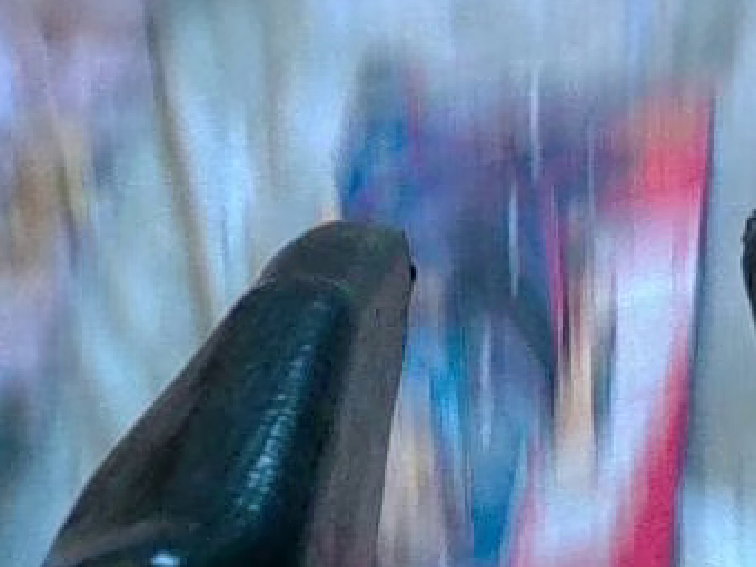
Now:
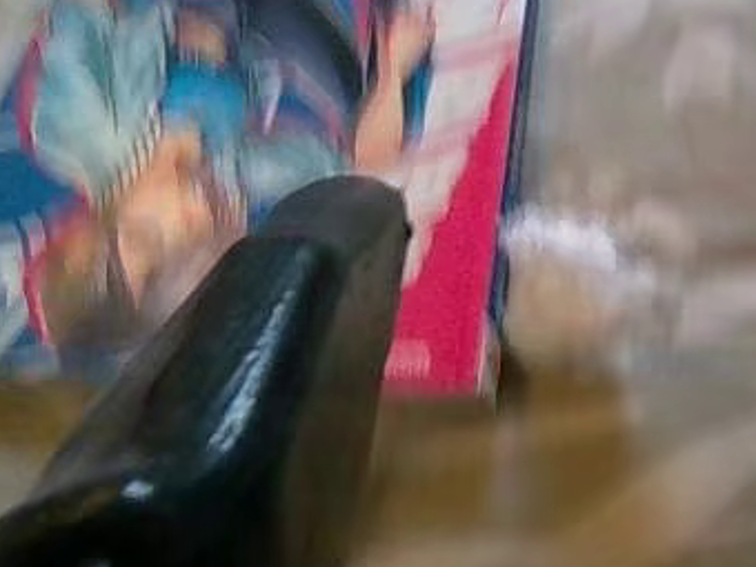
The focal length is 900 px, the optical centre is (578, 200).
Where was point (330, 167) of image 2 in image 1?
[541, 433]
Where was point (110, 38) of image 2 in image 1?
hidden
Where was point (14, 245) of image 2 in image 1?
hidden
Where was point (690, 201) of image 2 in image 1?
out of view
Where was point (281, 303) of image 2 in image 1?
on the gripper
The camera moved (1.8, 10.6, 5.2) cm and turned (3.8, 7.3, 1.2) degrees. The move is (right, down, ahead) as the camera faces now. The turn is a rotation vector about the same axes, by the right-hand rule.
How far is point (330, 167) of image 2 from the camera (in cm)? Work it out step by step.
In image 1: (541, 433)
Lens distortion: small
Without the rotation = (541, 433) rotated by (-3.8, -7.3, -1.2) degrees = (429, 504)
Shift in y = 504 - 167 = 337 px
Pixels from centre = 504 - 200 = 304 px
Depth = (focal length * move down - pixels from centre * move ahead) / shift = (900 * 10.6 - 304 * 5.2) / 337 = (9540 - 1580.8) / 337 = 7959.2 / 337 = 23.6 cm
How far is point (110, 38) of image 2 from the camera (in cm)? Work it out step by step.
In image 1: hidden, so can't triangulate
Depth by eye ≈ 26.0 cm
